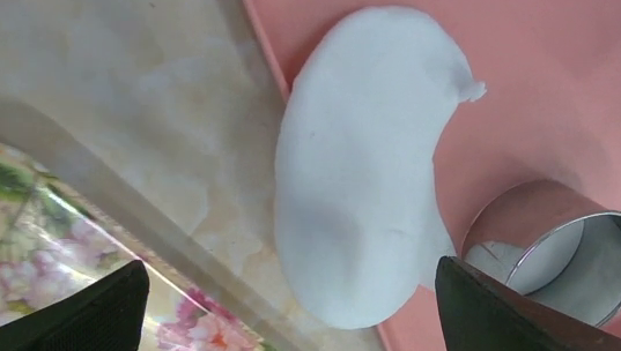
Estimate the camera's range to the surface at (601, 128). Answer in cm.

Close to 22.9 cm.

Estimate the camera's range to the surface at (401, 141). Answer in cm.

Close to 18.9 cm.

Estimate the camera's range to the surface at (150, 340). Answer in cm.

Close to 20.9 cm.

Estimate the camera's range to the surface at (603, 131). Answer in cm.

Close to 23.0 cm.

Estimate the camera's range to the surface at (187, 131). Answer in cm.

Close to 18.5 cm.

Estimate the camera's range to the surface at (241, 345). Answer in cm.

Close to 22.4 cm.

